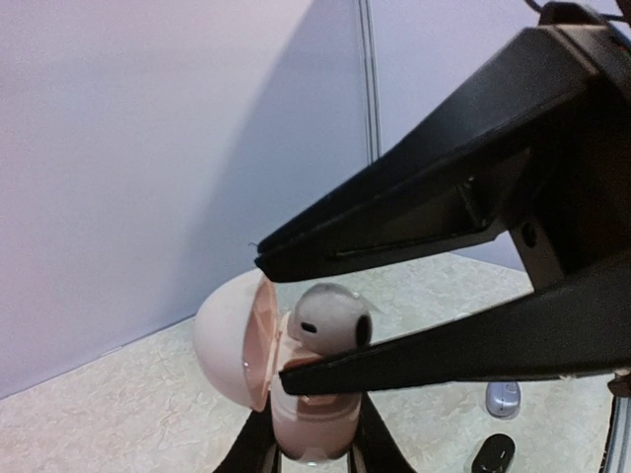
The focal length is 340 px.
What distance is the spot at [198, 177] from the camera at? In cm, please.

Looks like 61.5 cm.

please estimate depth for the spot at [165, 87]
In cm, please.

The camera is 52.8 cm from the spot at [165, 87].

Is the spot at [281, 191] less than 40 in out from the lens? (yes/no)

yes

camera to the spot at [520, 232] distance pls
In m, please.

It's 0.094 m away.

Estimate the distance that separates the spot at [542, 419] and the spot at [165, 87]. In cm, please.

It comes to 77.9 cm.

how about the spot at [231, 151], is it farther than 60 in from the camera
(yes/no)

no

